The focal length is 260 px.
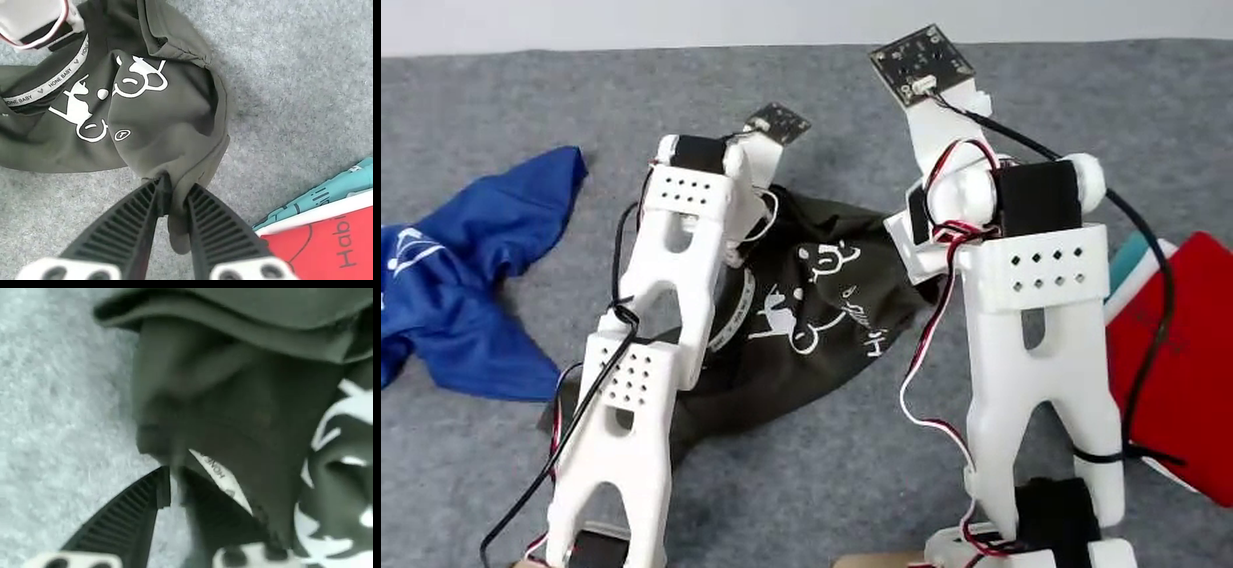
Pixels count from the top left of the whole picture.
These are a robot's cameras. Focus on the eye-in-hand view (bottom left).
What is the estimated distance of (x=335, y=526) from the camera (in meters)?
0.097

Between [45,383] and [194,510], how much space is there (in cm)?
9.0

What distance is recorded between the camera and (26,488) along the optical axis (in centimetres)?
14.2

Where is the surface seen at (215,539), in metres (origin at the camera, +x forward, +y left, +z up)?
(0.084, -0.010, -0.035)

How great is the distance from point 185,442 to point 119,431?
0.113 feet

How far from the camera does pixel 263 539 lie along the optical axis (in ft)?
0.266

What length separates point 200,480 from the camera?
11.9 cm

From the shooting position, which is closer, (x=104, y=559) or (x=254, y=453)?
(x=104, y=559)

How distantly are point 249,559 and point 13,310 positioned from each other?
0.437 ft

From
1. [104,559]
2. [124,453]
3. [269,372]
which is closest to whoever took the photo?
[104,559]

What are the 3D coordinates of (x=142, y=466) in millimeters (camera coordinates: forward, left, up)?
(136, 22, -20)

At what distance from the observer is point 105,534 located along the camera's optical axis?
0.086 metres

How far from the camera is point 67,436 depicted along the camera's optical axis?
132 mm

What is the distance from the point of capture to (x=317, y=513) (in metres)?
0.098

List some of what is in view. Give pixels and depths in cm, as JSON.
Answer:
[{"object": "dark fabric", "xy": [250, 404], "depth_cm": 11.5}, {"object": "neck label", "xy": [218, 475], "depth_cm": 12.6}]

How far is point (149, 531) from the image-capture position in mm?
104

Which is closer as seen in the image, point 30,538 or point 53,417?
point 53,417

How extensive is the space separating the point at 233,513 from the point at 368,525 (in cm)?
4.9
